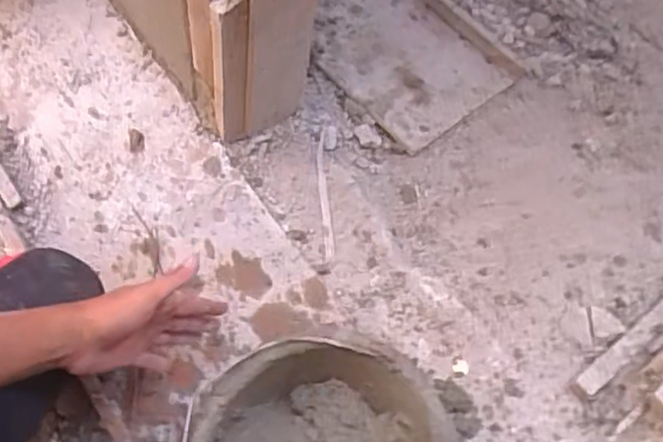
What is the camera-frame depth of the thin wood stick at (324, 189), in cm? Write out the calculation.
Edges: (320, 133), (329, 265)
True size across the line of sight ≈ 18.5 cm
Apparent size = sqrt((329 - 320)^2 + (265 - 133)^2) = 132 px
Focal length ≈ 640 px
Distance = focal length * true size / apparent size = 640 * 18.5 / 132 = 89.7 cm
